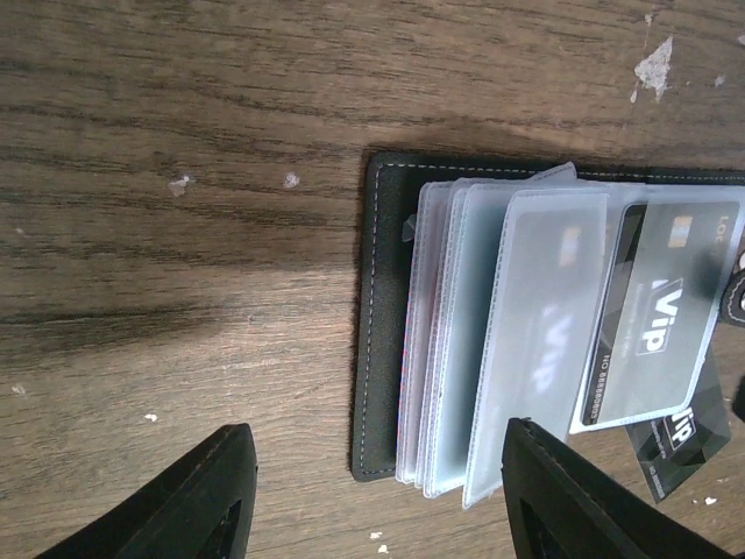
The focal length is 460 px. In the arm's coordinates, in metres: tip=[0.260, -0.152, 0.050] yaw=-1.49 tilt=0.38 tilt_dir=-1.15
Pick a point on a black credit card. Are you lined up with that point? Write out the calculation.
Black credit card: pixel (671, 249)
Going straight down, the gripper lands at: (325, 359)
Gap right in the picture ≈ 0.122 m
Gap up in the picture ≈ 0.024 m
Picture right, in the arm's axes = (cos(yaw), sin(yaw)) = (cos(-1.49), sin(-1.49)) = (0.081, -0.997)
Picture up, in the arm's axes = (-sin(yaw), cos(yaw)) = (0.997, 0.081)
Move = gap right × picture right + gap up × picture up = 0.122 × (0.081, -0.997) + 0.024 × (0.997, 0.081) = (0.034, -0.120) m
Goal = tip + move = (0.260, -0.152) + (0.034, -0.120) = (0.294, -0.272) m
Length of the move = √(0.034² + (-0.120)²) = 0.125 m
Lined up (within 0.02 m)? 0.125 ≥ 0.02, so no
